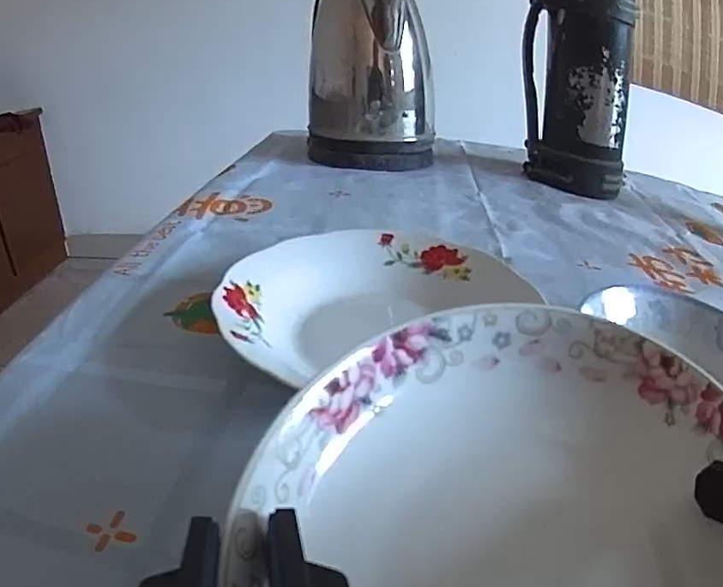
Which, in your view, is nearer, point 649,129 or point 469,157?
point 469,157

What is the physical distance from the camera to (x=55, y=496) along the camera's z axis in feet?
0.57

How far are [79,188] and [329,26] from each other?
6.657ft

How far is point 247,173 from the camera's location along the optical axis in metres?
0.58

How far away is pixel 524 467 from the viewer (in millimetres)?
159

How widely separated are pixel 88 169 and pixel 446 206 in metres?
2.10

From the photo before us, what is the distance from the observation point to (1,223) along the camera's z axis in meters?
1.80

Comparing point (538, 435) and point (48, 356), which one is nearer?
point (538, 435)

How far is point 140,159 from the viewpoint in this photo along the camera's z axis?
6.730ft

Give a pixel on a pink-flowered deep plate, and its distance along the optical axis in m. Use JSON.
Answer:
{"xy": [517, 521], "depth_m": 0.147}

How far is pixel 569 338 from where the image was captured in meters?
0.17

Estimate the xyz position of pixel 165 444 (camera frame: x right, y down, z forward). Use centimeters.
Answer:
(-8.4, 6.4, 20.7)

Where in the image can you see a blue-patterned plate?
(714, 349)

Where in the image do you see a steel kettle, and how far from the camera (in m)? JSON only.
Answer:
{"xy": [370, 75], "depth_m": 0.577}

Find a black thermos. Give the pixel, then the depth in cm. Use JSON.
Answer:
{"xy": [577, 66], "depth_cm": 53.8}

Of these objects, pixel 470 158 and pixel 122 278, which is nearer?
pixel 122 278

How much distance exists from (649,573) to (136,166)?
7.519ft

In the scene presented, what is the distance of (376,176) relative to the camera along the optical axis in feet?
1.91

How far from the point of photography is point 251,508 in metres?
0.11

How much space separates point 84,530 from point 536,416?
17.0cm

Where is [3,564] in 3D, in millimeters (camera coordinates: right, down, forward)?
(-130, 97, 140)
